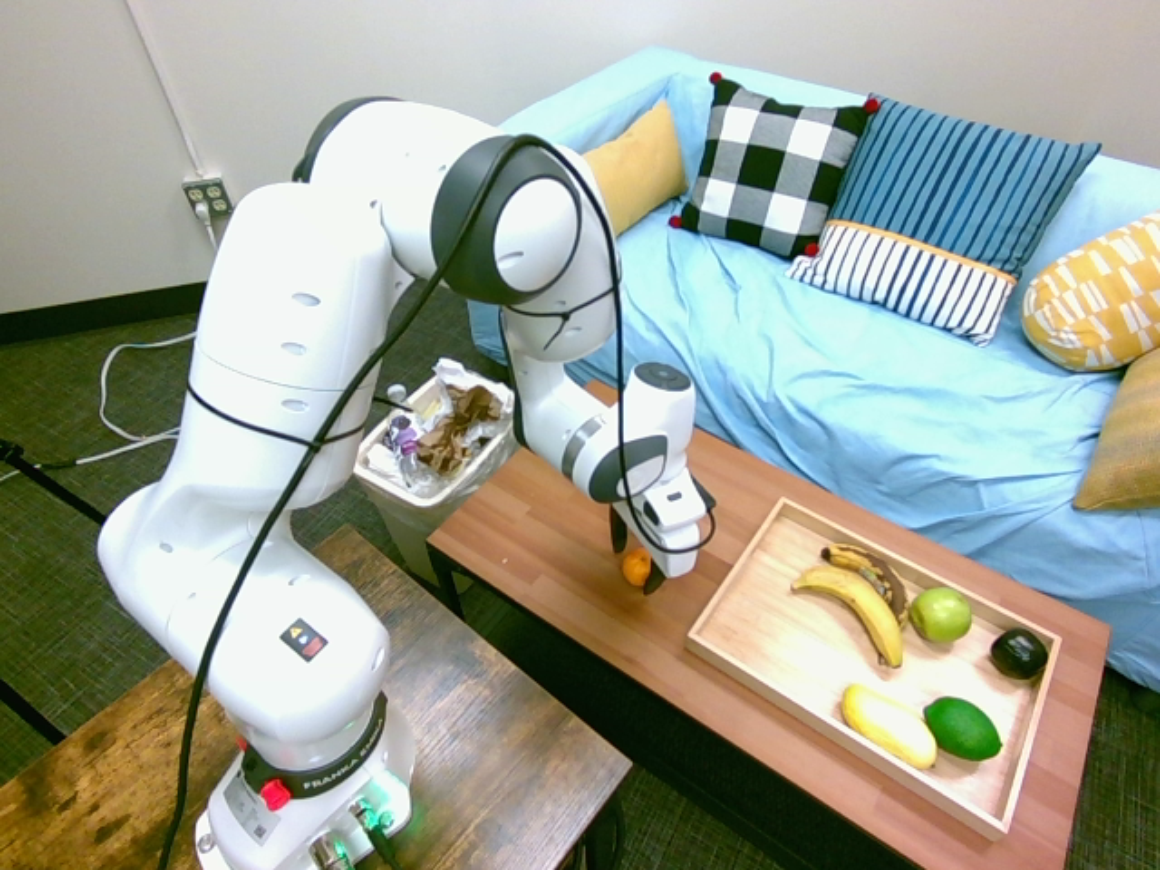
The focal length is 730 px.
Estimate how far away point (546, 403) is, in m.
0.82
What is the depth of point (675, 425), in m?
0.84
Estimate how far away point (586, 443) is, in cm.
81.2
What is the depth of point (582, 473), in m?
0.81
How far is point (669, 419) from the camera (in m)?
0.83
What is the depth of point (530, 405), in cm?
81.6
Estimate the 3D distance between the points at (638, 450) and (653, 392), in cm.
7.1
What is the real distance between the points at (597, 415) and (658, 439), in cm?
7.5
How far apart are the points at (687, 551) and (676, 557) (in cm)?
1.6
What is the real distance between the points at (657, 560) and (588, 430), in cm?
25.7
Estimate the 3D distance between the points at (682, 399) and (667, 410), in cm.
2.2
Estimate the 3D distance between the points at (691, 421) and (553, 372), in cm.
25.0
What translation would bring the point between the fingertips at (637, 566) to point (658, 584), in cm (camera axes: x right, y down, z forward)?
2.8, 1.8, -4.0
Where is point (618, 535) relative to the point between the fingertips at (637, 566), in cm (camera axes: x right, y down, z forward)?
-2.7, -4.5, 0.0
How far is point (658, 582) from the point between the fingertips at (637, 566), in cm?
5.5
